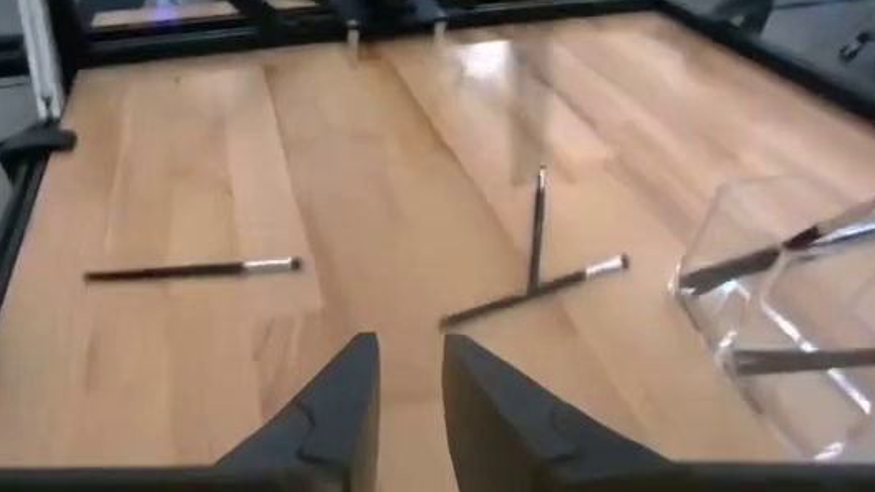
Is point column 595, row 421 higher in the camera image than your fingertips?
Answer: no
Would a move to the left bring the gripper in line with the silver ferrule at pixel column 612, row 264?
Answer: no
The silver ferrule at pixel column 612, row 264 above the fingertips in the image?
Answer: yes
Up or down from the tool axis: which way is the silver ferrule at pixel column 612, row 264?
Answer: down
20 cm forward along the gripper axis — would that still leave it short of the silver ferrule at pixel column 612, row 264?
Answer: yes
